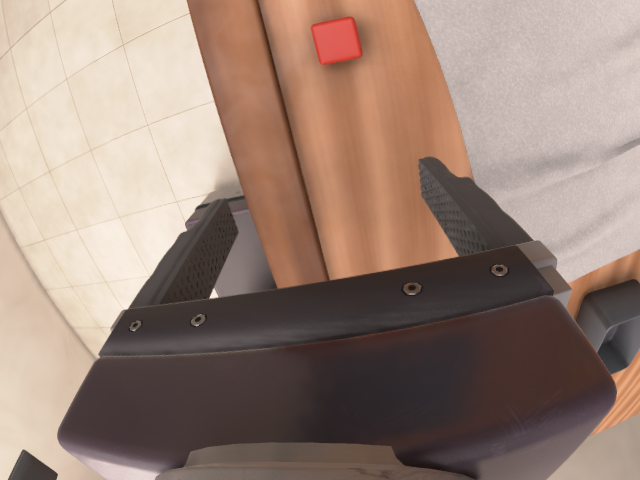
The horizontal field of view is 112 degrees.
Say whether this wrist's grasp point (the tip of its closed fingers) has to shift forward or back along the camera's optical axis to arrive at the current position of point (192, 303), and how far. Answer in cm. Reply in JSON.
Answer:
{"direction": "back", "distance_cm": 10.3}

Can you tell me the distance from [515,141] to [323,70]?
159 mm

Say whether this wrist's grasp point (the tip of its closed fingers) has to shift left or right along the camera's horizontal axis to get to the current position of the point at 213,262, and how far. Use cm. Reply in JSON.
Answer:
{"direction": "left", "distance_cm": 5.4}

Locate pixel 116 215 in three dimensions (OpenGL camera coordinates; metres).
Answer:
(-0.827, 0.100, -1.158)

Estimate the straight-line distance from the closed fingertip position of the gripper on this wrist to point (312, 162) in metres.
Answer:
0.072

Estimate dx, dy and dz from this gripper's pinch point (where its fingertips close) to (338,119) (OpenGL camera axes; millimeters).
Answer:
(11, 63, -44)

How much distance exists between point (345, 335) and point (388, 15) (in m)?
0.216

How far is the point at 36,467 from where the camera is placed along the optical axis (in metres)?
0.097

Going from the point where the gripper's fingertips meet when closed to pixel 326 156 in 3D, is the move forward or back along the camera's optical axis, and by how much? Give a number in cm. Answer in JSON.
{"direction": "forward", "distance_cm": 5.9}

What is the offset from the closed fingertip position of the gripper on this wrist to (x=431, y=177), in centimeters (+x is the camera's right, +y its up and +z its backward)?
(5.2, 0.5, 3.3)

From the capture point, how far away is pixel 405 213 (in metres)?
0.264

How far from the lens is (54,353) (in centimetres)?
141.9

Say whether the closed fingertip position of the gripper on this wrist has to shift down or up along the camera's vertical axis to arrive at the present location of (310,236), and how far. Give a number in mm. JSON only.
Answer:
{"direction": "down", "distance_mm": 22}

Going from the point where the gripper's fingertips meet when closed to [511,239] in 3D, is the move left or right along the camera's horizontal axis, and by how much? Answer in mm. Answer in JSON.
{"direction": "right", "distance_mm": 57}

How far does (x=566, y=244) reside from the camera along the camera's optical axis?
0.860 feet

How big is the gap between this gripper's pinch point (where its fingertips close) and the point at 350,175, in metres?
0.074

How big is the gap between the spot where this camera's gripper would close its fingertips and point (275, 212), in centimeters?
8.6

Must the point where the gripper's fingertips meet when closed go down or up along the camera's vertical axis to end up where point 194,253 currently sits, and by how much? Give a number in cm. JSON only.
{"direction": "down", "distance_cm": 3.1}

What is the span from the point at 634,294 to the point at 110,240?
160.6 centimetres

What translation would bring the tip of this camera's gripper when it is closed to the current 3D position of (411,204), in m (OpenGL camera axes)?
(0.072, 0.004, -0.075)
